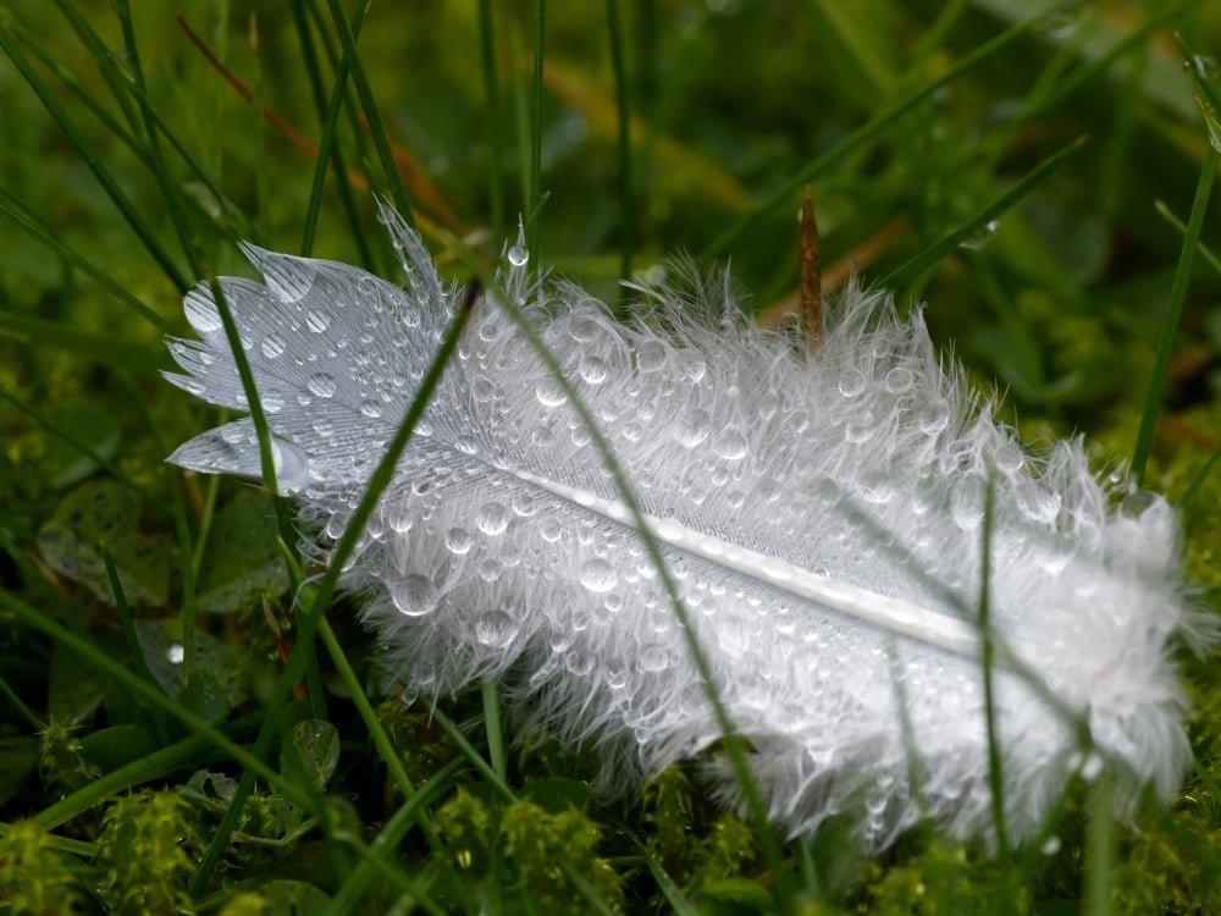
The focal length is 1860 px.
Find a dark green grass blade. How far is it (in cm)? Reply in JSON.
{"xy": [327, 584], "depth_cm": 8.4}
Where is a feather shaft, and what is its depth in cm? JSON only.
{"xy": [733, 525], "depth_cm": 9.4}
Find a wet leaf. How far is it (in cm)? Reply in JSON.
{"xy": [110, 531], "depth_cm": 10.5}
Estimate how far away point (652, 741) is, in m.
0.089
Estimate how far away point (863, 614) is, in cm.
8.9
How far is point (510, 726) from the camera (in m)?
0.093
